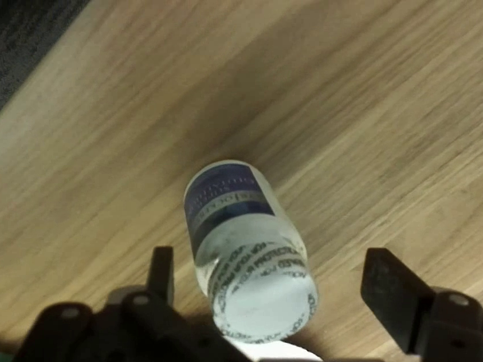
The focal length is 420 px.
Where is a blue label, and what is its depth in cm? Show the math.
Position in the image: (225, 196)
Opposite edges: (187, 220), (257, 183)
Span in the image = √((257 − 187)² + (220 − 183)²) = 79 px
Real span ≈ 3.6 cm
Depth = focal length × real span / span in the image = 420 × 3.6 / 79 = 19.1 cm
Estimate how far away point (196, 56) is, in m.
0.188
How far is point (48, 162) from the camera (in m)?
0.205
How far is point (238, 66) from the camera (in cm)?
19.2
